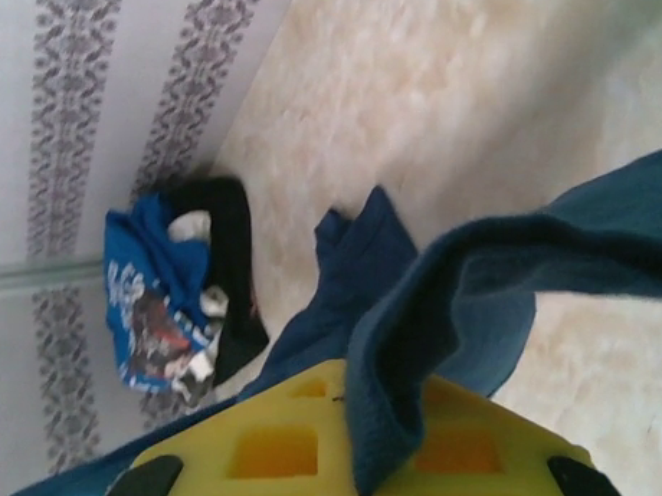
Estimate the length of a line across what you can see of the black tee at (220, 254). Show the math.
Physical size ≈ 24.9 cm
Opposite edges: (198, 178), (251, 359)
Size in the image = √((251 − 198)² + (359 − 178)²) = 189 px
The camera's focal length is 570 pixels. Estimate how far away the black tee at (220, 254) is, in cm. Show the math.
Depth = focal length × physical size ÷ size in the image = 570 × 24.9 ÷ 189 = 75.1 cm
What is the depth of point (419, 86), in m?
0.44
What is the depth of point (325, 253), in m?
0.55
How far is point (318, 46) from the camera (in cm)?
56.2
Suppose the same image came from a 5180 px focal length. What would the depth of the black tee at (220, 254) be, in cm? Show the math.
Depth = focal length × physical size ÷ size in the image = 5180 × 24.9 ÷ 189 = 682.4 cm
